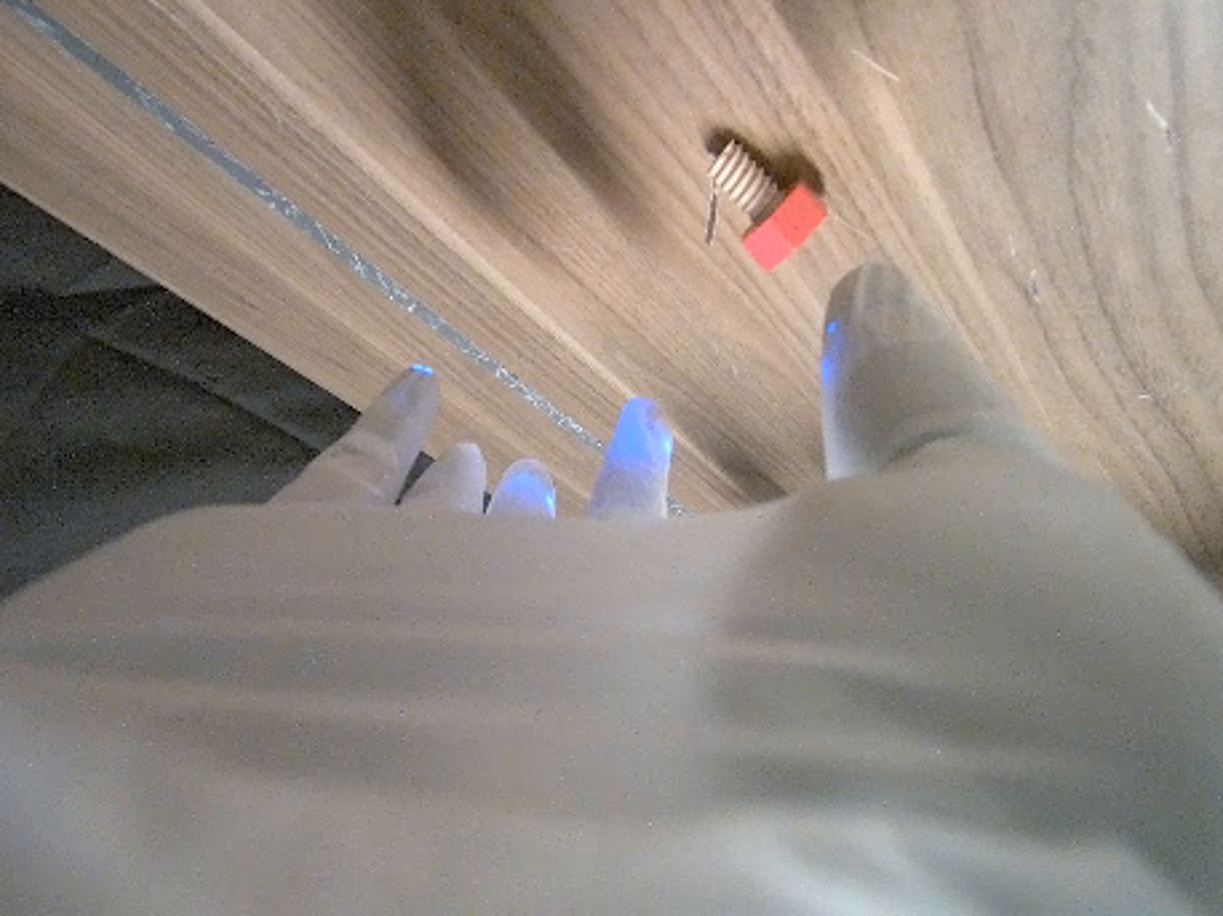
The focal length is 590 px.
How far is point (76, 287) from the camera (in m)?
0.456
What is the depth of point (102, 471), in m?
0.466
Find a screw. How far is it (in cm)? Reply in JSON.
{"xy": [786, 212], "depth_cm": 17.1}
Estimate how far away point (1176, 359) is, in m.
0.181
